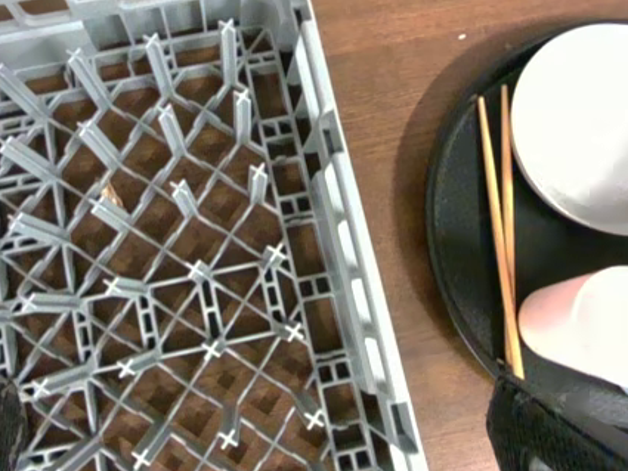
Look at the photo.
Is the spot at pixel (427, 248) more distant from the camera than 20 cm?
yes
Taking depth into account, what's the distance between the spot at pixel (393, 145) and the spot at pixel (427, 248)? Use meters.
0.095 m
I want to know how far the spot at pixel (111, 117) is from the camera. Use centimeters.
38.8 cm
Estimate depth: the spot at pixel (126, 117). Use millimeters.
389 mm
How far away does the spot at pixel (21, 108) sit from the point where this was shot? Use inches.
14.7 in
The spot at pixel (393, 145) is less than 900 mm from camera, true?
yes
